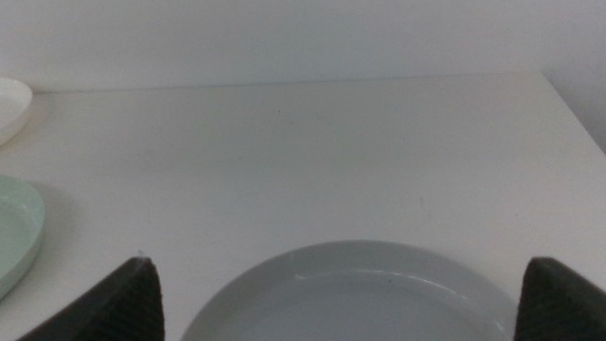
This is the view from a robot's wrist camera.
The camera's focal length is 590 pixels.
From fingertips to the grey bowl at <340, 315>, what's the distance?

23.2 centimeters.

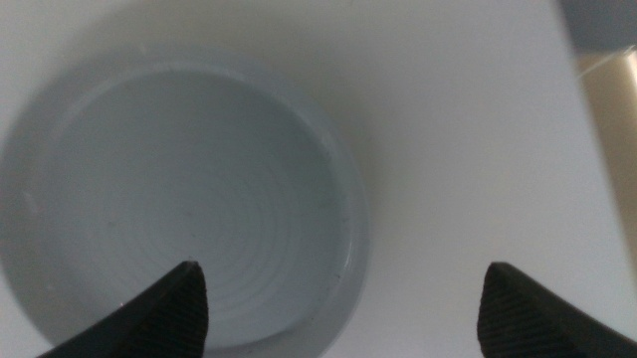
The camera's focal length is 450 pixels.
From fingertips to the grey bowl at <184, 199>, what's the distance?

14.2 centimeters.

